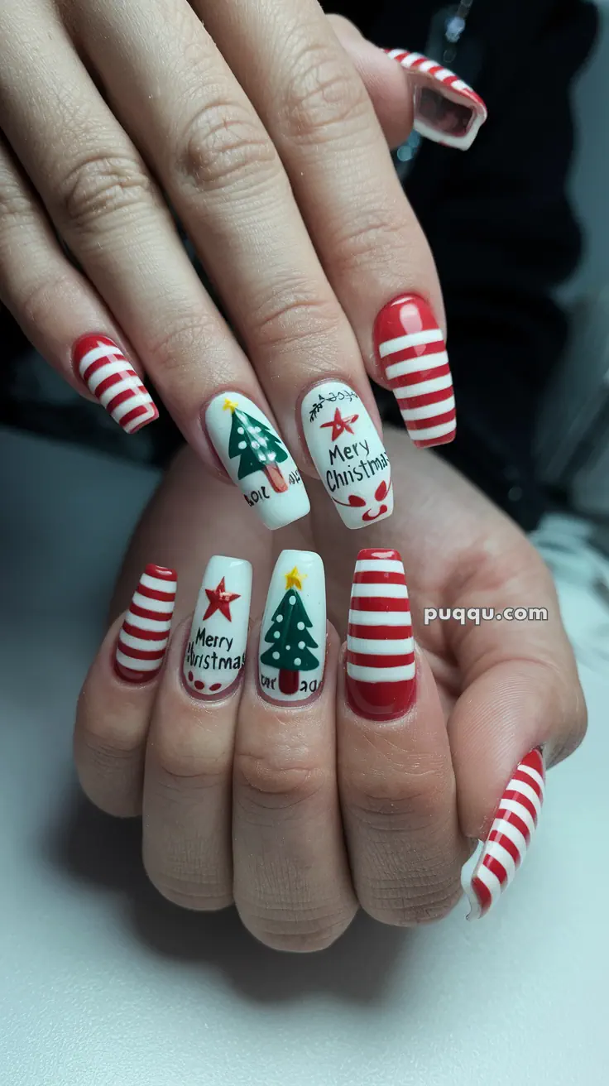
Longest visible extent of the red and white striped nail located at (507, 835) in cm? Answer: 2.6 cm
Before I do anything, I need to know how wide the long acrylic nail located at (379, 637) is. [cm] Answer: 0.9 cm
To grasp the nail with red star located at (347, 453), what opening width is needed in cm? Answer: 1.1 cm
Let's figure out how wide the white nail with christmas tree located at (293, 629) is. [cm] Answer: 0.9 cm
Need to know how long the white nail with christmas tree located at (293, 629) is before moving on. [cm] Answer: 2.2 cm
